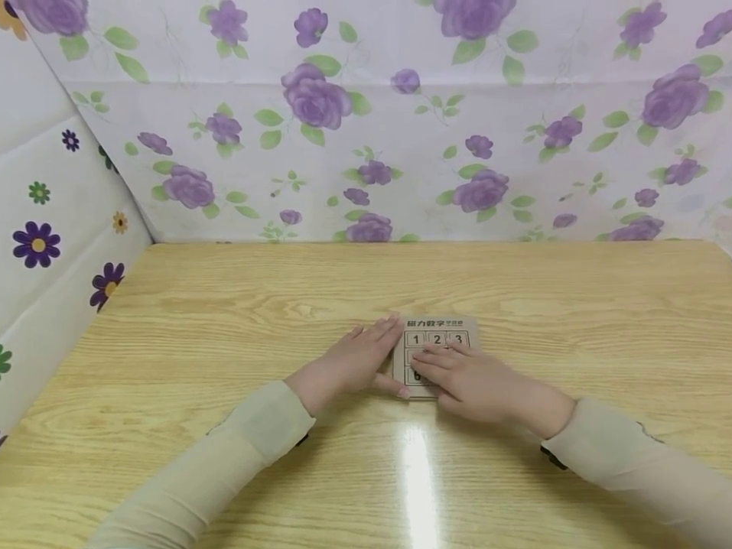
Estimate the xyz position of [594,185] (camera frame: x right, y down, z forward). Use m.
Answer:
(0.350, -0.151, 0.555)

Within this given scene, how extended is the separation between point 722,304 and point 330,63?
0.669 meters

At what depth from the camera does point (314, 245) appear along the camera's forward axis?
675 millimetres

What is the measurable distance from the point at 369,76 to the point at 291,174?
18.9 cm

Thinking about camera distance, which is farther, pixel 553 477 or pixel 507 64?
pixel 507 64

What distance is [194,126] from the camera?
0.519 meters

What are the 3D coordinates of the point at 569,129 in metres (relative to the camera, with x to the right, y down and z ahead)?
(0.274, -0.217, 0.490)

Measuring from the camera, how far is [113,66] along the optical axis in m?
0.465

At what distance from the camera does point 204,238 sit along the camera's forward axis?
0.688 m

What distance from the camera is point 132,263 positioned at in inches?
25.91

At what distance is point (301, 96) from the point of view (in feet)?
1.568

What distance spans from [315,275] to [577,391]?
42.0 cm

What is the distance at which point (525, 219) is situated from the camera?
614 mm

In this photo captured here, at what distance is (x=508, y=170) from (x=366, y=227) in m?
0.246

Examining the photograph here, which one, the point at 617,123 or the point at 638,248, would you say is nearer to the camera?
the point at 617,123

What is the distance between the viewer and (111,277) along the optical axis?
0.615 metres

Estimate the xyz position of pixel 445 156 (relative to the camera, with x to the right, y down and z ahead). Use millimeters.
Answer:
(114, -187, 531)

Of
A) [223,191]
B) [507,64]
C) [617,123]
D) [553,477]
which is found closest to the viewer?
[553,477]

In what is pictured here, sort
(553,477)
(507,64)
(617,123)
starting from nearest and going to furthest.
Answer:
(553,477)
(507,64)
(617,123)

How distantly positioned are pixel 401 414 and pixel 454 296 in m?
0.217

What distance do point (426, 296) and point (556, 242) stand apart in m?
0.273

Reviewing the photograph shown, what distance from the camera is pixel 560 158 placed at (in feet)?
1.713
